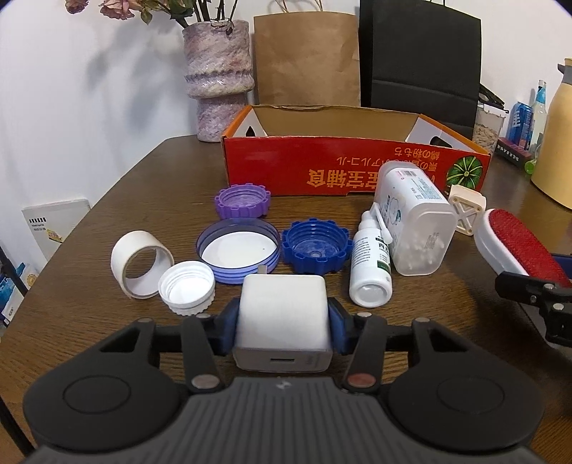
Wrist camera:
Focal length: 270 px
What is the depth value of the purple lid near (243, 201)?
a) 255 millimetres
b) 162 millimetres
=> a
depth of the blue lid near (316, 246) relative to the white cap near (186, 287), how much more
a) 45 millimetres
b) 20 millimetres
=> a
need distance the cotton-swab container near (414, 217) to the purple lid near (243, 201)
a) 43 millimetres
b) 67 millimetres
c) 158 millimetres
d) 103 millimetres
=> c
Which is more close to camera, the small white bottle near (372, 264) or the white charger cube near (282, 306)?
a) the white charger cube
b) the small white bottle
=> a
